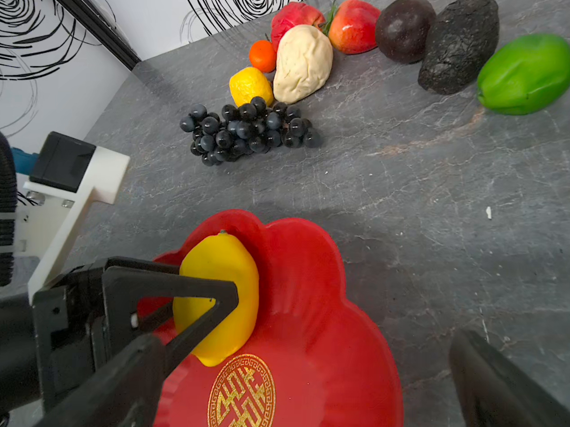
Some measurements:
Out of the strawberry at [296, 14] and the large lemon at [218, 258], the one positioned farther from the gripper's fingertips is the strawberry.
Vertical direction in the photo, the red bowl at [308, 385] to the strawberry at [296, 14]: up.
Looking at the smaller lemon at [248, 83], you'd find the gripper off to the right in this shot.
In the photo, the large lemon at [218, 258] appears, relative to the red bowl at [308, 385], more to the left.
In this shot, the vertical image direction of the strawberry at [296, 14] with respect to the smaller lemon at [248, 83] is up.
Compared with the smaller lemon at [248, 83], the large lemon at [218, 258] is, in distance from the camera, closer.
Along the camera's depth axis, the red bowl at [308, 385] relative to the strawberry at [296, 14] is closer.
